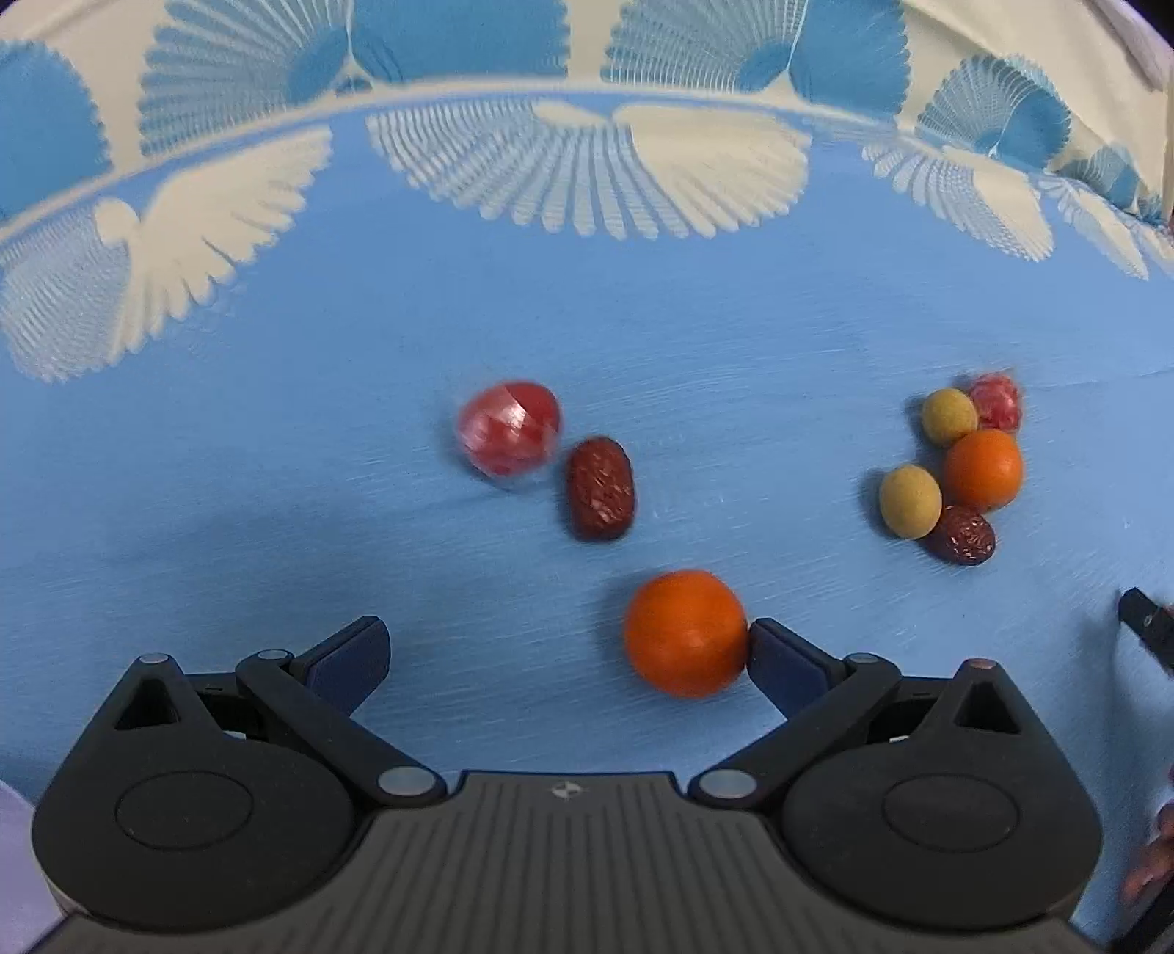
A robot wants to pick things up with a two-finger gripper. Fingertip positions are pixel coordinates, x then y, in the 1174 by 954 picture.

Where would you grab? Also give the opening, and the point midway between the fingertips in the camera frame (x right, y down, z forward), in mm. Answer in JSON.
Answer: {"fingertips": [[559, 542], [640, 457]], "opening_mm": 40, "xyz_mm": [10, 3, 176]}

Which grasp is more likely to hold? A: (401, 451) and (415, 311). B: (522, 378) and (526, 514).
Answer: B

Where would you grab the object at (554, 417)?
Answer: [[442, 444], [575, 420]]

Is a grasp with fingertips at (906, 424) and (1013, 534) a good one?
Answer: Yes

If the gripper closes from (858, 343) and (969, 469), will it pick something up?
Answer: No

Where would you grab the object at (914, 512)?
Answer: [[902, 412], [1010, 539]]

